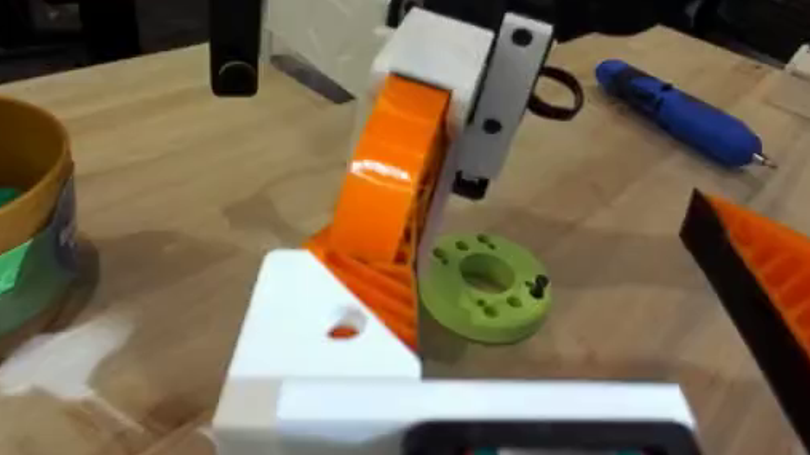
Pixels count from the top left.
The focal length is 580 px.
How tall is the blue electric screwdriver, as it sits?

Its top is 1.5 inches up.

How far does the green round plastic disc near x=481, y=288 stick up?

It's 0.8 inches tall.

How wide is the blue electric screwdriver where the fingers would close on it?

My estimate is 1.8 inches.

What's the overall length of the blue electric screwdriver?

8.3 inches end to end.

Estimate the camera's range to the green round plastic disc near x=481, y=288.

Around 15.5 inches.

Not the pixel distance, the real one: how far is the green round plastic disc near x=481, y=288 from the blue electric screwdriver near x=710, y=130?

Estimated: 13.5 inches.

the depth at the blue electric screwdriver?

Its depth is about 23.2 inches.

